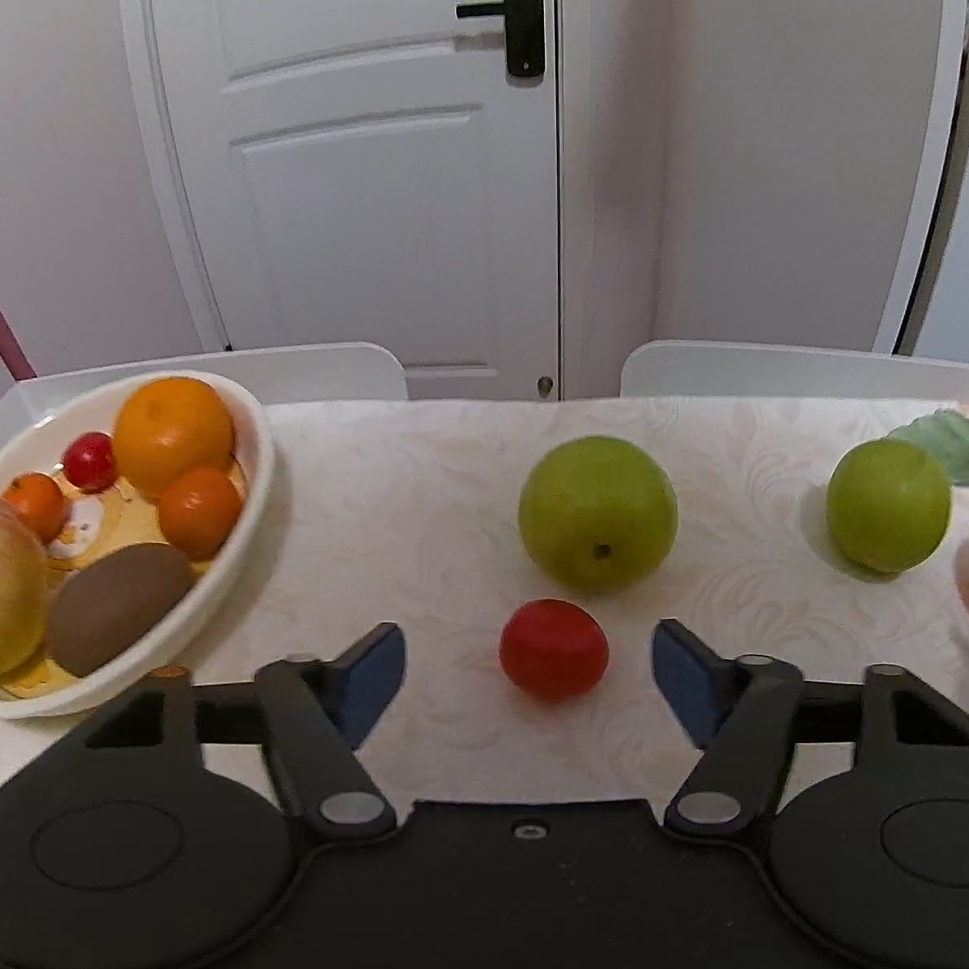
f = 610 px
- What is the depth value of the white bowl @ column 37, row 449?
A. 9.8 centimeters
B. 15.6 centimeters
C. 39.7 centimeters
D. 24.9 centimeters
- D. 24.9 centimeters
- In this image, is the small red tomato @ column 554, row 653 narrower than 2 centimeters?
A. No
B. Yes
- A. No
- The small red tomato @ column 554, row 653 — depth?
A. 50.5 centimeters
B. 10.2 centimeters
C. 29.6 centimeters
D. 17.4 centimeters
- D. 17.4 centimeters
